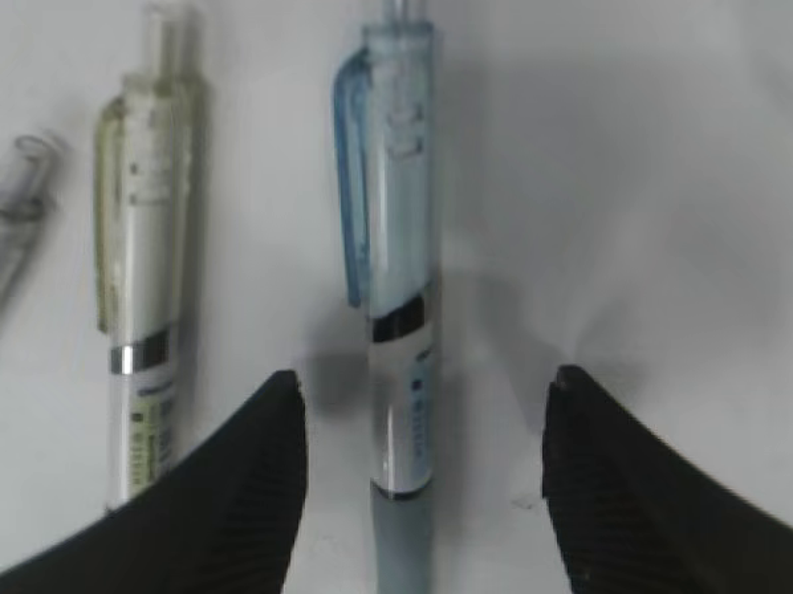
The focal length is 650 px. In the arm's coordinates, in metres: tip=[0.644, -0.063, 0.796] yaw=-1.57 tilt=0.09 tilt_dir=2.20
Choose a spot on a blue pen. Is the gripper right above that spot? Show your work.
Blue pen: pixel (385, 84)
Where the gripper would land: (420, 387)
Error right in the picture ≈ -0.006 m
Error up in the picture ≈ 0.055 m
Picture right, in the arm's axes = (cos(yaw), sin(yaw)) = (cos(-1.57), sin(-1.57)) = (0.001, -1.000)
Picture up, in the arm's axes = (-sin(yaw), cos(yaw)) = (1.000, 0.001)
Move = error right × picture right + error up × picture up = -0.006 × (0.001, -1.000) + 0.055 × (1.000, 0.001) = (0.055, 0.006) m
Goal = tip + move = (0.644, -0.063) + (0.055, 0.006) = (0.699, -0.057) m
Distance to move = √(0.055² + 0.006²) = 0.055 m
Lined up (within 0.02 m)? 0.055 ≥ 0.02, so no
